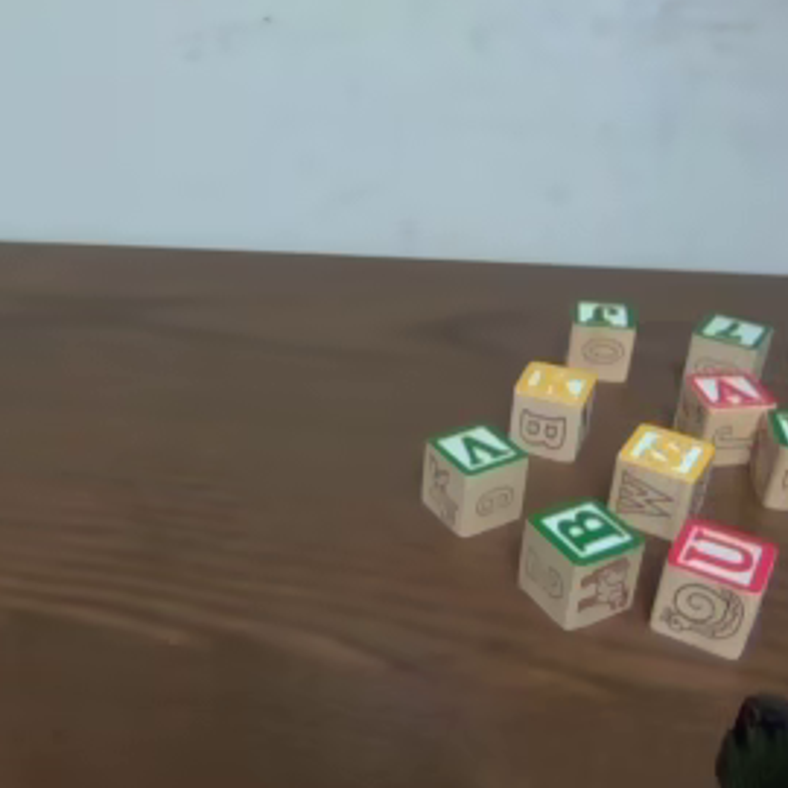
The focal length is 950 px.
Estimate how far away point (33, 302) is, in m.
0.58
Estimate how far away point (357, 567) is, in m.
0.36
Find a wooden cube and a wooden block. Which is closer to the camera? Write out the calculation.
Wooden cube: pixel (582, 547), depth ≈ 32.2 cm
Wooden block: pixel (471, 456), depth ≈ 37.0 cm
Comparison: 32.2 < 37.0
Closer to the camera: wooden cube
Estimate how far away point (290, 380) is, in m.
0.49
